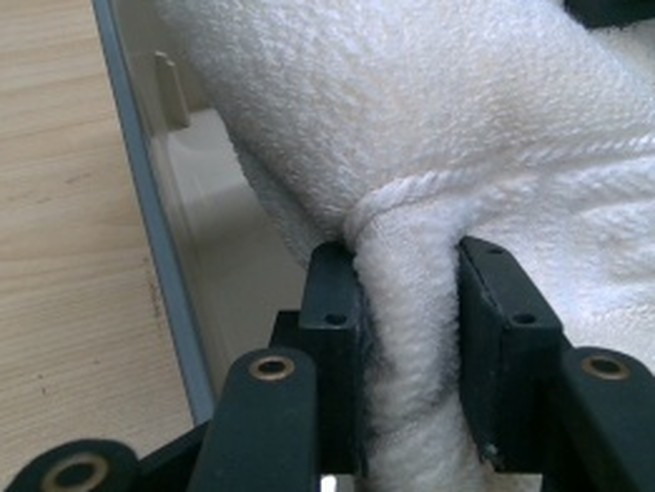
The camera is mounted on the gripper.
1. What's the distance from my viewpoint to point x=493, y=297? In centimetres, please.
8.2 centimetres
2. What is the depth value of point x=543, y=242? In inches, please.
4.6 inches
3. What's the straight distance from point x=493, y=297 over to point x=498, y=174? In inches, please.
1.5 inches
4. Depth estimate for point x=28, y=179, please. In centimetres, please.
25.1 centimetres
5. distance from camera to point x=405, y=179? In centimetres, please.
9.4 centimetres
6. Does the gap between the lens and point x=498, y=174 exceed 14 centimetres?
no
